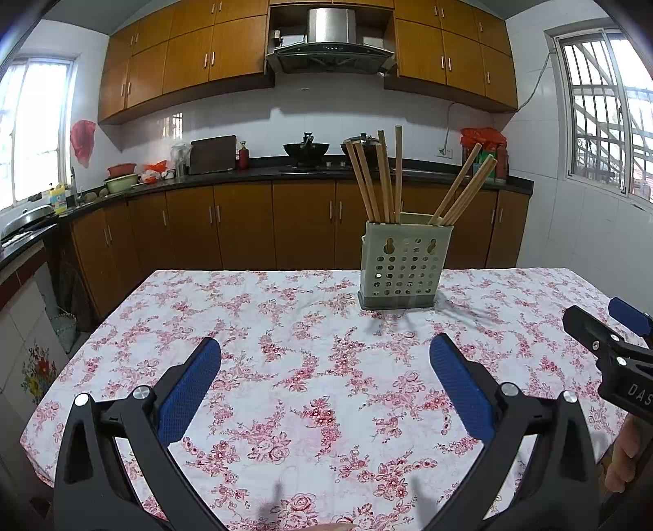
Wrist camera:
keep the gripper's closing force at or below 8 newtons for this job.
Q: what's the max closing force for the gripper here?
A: the closing force should be 8 newtons at most.
Q: What depth would a depth sensor at the camera report for the point at 397,282?
A: Maybe 1.3 feet.
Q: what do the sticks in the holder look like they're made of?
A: wood or bamboo
Q: Is the point at 307,249 nearer the camera than the floral-clothed counter seen at 285,326, or is it the reverse?
A: I'd say the floral-clothed counter seen at 285,326.
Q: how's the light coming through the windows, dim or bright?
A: very bright, nearly washed out
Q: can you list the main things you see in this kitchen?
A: there's a flowery tablecloth, a holder with wooden sticks, brown cabinets, a range hood, a wok-like pan, windows and black gripper jaws with blue pads.
